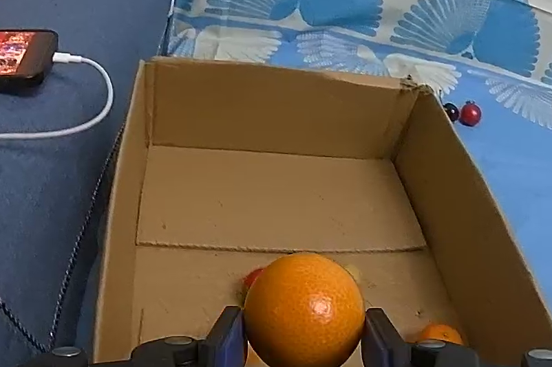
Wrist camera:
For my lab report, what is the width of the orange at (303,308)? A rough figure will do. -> 3 centimeters
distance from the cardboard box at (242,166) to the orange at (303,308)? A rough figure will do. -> 39 centimeters
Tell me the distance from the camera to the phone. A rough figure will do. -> 33 centimeters
